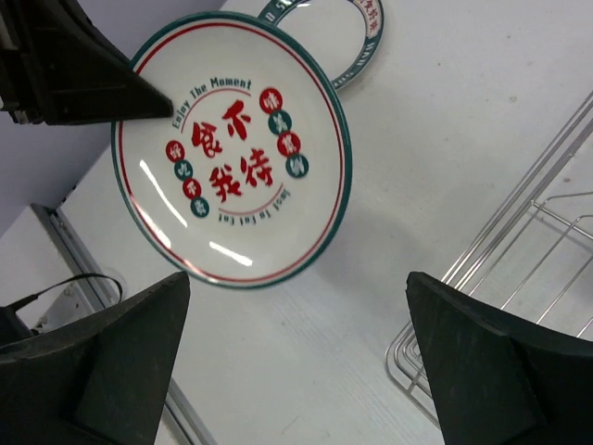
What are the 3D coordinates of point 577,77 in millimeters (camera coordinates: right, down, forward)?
(297, -159, 387)

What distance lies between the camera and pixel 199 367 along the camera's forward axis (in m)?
0.467

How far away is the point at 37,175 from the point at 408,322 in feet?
2.107

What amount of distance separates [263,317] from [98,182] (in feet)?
1.251

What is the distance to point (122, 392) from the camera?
93 millimetres

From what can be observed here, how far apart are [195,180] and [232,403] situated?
0.294 metres

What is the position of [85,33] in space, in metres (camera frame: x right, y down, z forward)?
(-0.151, -0.134, 0.253)

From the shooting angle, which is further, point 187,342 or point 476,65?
point 187,342

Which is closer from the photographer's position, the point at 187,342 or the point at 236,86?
the point at 236,86

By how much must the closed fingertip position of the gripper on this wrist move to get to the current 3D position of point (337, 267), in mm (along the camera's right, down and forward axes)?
(45, 27, 284)

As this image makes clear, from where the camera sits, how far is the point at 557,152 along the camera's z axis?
379 mm

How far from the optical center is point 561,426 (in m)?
0.064

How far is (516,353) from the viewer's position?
74mm

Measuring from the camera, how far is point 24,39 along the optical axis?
0.736ft

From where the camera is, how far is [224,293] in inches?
18.81

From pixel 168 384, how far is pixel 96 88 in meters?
0.222

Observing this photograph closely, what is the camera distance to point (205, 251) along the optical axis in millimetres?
299

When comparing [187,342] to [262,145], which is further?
[187,342]

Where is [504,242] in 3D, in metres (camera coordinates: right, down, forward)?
(0.212, 0.018, 0.378)

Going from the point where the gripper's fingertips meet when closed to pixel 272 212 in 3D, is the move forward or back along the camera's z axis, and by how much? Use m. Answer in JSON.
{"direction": "forward", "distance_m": 0.128}

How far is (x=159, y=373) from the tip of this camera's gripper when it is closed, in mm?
59

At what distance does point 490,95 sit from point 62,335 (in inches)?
18.24

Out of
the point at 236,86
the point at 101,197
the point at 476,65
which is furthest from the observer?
the point at 101,197

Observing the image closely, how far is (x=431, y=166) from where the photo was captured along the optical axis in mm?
421

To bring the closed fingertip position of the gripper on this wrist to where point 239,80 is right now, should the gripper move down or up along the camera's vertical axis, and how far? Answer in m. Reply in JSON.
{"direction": "up", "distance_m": 0.126}

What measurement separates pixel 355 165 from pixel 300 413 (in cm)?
29.9

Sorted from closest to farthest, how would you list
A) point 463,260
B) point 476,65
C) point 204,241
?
point 204,241
point 463,260
point 476,65
